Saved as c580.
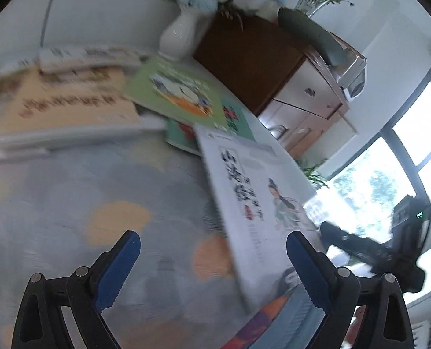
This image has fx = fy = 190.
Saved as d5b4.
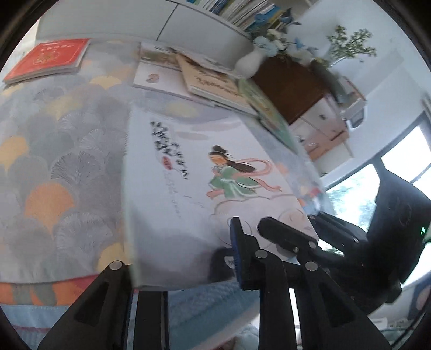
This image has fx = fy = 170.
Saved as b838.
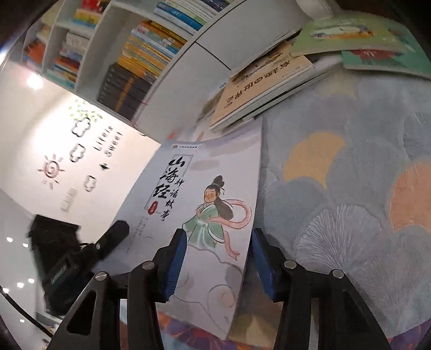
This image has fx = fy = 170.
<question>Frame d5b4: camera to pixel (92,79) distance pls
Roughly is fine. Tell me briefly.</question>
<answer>Maybe 172 mm.</answer>
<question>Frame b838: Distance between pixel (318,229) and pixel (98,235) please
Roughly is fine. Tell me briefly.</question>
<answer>I'd say 1730 mm.</answer>
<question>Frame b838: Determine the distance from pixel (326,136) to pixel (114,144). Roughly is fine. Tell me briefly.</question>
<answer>Roughly 2112 mm in a straight line.</answer>
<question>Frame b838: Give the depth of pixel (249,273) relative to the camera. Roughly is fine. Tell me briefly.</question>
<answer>It's about 114 mm away.</answer>
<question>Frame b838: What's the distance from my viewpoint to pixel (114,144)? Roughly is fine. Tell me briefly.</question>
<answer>1668 mm from the camera.</answer>
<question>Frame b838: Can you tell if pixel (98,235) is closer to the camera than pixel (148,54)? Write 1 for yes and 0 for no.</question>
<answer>0</answer>
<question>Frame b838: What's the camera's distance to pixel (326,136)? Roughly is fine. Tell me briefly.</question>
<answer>The depth is 110 mm.</answer>
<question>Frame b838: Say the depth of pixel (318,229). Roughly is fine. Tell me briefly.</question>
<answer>Approximately 90 mm.</answer>
